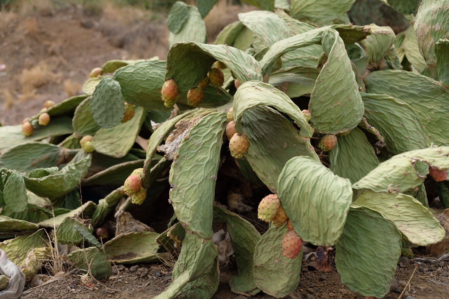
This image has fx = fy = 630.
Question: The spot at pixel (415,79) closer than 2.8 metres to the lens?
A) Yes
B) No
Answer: A) Yes

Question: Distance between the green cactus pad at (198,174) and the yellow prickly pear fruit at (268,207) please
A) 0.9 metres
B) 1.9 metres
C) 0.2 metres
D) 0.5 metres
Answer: C) 0.2 metres

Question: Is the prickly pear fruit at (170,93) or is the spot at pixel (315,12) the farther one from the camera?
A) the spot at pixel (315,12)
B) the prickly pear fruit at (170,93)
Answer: A) the spot at pixel (315,12)

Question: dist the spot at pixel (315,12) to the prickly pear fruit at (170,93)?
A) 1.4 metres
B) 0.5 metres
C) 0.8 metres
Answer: C) 0.8 metres

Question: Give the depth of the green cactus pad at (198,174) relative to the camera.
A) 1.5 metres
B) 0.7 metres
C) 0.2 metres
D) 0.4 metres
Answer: A) 1.5 metres

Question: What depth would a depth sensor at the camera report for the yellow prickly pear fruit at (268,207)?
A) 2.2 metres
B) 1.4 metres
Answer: B) 1.4 metres

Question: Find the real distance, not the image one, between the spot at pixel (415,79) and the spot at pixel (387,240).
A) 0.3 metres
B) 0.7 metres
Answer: B) 0.7 metres

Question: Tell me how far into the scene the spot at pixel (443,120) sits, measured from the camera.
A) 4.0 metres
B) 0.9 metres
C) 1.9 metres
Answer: C) 1.9 metres

